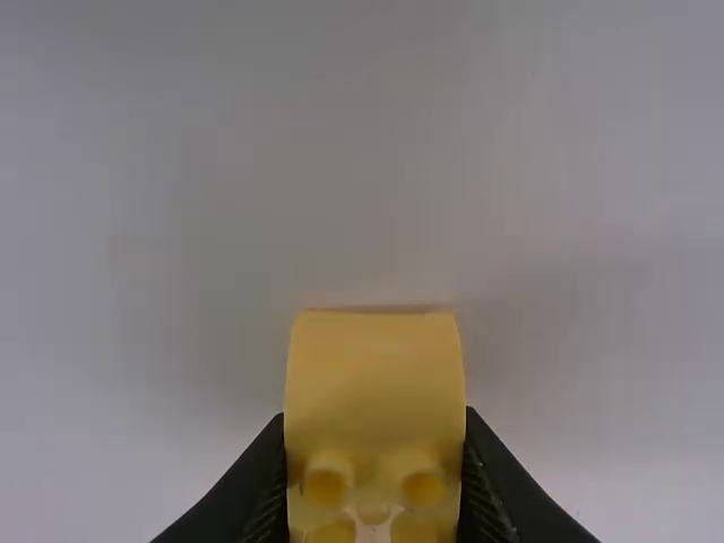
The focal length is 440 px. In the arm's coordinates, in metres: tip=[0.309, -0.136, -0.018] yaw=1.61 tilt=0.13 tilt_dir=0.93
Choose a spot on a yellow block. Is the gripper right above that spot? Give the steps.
Yellow block: pixel (375, 385)
Where the gripper would land: (374, 436)
Offset right in the image ~ 0.000 m
Offset up in the image ~ 0.025 m
Image right, in the arm's axes = (cos(yaw), sin(yaw)) = (cos(1.61), sin(1.61)) = (-0.039, 0.999)
Image up, in the arm's axes = (-sin(yaw), cos(yaw)) = (-0.999, -0.039)
Move = offset right * image right + offset up * image up = 0.000 * (-0.039, 0.999) + 0.025 * (-0.999, -0.039) = (-0.025, -0.001) m
Target = tip + move = (0.309, -0.136) + (-0.025, -0.001) = (0.284, -0.137) m
Distance to move = sqrt((-0.025)**2 + (-0.001)**2) = 0.025 m
Lined up (within 0.02 m)? 0.025 >= 0.02, so no
